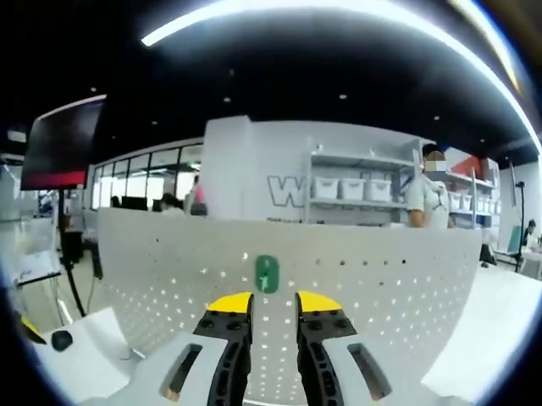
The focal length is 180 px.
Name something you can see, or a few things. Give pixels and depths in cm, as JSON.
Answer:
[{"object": "white perforated mounting plate", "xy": [381, 288], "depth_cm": 16.4}, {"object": "small green plastic hook", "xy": [267, 274], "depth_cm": 18.2}]

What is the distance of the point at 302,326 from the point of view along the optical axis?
7.1cm

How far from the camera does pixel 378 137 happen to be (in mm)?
2397

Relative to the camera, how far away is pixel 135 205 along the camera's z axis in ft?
7.42

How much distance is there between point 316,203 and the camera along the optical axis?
7.077ft

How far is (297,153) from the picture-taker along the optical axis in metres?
2.67

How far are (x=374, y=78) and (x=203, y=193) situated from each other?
9.818ft

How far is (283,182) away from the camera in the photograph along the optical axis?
2.71m

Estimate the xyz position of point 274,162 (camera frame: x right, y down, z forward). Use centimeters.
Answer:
(0.8, -72.5, 273.4)

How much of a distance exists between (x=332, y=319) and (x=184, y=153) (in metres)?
4.21

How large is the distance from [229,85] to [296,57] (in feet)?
3.29

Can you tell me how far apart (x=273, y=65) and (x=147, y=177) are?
386.3 cm

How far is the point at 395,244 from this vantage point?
6.39 inches

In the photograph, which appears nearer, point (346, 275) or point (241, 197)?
point (346, 275)

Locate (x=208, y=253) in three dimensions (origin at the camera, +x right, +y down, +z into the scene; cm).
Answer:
(-7.5, 5.0, 19.2)

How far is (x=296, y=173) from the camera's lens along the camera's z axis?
2.67 metres

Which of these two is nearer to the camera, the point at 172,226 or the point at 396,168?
the point at 172,226

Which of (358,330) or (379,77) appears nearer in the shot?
(358,330)
